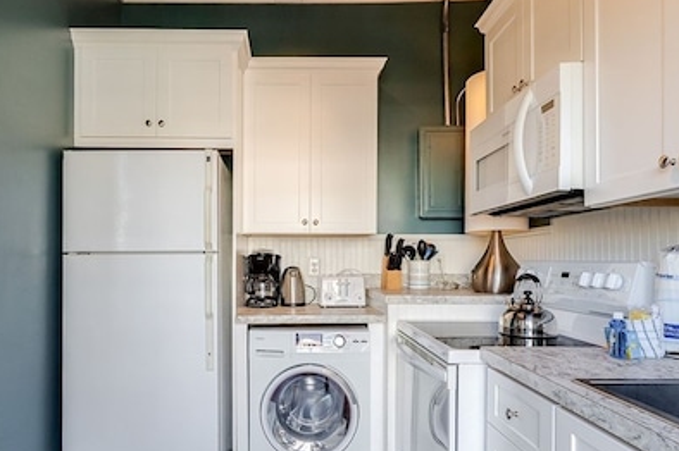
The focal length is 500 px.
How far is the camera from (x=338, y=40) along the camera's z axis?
3.34 m

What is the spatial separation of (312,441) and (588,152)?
1.85 m

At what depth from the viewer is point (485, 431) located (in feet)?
5.36

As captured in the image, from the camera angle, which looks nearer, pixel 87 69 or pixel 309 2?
pixel 87 69

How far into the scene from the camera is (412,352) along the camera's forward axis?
220 cm

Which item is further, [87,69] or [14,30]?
[87,69]

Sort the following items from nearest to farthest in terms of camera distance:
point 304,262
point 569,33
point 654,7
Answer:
1. point 654,7
2. point 569,33
3. point 304,262

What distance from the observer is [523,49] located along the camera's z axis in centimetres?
215

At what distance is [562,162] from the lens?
1.73 m

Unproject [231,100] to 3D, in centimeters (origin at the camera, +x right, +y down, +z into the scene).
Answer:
(-57, -64, 261)

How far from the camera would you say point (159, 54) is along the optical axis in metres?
2.58

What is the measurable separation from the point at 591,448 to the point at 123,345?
6.56ft

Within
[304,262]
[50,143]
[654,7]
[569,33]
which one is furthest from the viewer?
[304,262]

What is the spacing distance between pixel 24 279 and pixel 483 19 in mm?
2426

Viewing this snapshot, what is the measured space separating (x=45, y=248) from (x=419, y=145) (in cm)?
221

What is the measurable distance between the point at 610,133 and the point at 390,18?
214 cm

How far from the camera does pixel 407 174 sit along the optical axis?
11.0ft

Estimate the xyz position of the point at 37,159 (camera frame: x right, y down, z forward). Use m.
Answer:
(-1.37, -0.30, 2.16)

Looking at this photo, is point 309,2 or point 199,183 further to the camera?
point 309,2

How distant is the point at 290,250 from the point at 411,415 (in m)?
1.35

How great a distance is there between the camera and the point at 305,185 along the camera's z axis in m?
2.97

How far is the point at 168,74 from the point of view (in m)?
2.59

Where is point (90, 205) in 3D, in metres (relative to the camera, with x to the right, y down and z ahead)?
(-1.21, -0.09, 2.33)
